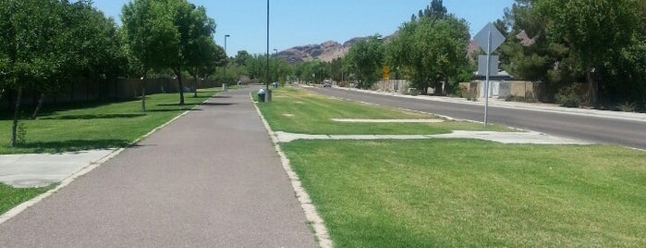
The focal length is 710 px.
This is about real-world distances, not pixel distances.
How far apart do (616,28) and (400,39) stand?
132 ft

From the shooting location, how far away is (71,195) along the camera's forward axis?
9.77 m

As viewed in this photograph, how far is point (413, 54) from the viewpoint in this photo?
7550 cm

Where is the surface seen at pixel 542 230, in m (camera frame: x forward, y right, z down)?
(7.31, 2.24, 1.09)

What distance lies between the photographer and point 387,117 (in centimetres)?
3098

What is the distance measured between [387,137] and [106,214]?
11.8 metres

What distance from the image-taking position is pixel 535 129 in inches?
969

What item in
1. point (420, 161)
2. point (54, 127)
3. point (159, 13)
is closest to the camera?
point (420, 161)

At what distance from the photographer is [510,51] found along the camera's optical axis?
2096 inches

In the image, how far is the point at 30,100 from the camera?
4031 cm

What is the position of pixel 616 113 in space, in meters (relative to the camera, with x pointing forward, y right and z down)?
(37.28, 15.35, -0.56)

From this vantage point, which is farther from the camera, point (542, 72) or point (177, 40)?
point (542, 72)

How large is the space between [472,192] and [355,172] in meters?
2.64

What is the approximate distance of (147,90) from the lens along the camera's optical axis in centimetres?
6975

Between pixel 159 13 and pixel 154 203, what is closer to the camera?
pixel 154 203

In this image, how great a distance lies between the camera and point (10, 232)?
738cm

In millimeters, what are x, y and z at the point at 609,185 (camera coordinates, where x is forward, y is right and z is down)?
(10461, 4199, 901)

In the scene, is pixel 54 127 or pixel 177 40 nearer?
pixel 54 127

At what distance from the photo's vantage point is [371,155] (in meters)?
14.6

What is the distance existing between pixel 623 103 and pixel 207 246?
42043mm

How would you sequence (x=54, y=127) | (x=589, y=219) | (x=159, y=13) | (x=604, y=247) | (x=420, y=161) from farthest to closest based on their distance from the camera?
1. (x=159, y=13)
2. (x=54, y=127)
3. (x=420, y=161)
4. (x=589, y=219)
5. (x=604, y=247)

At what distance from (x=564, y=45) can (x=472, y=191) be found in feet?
132

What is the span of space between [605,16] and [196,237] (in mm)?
37846
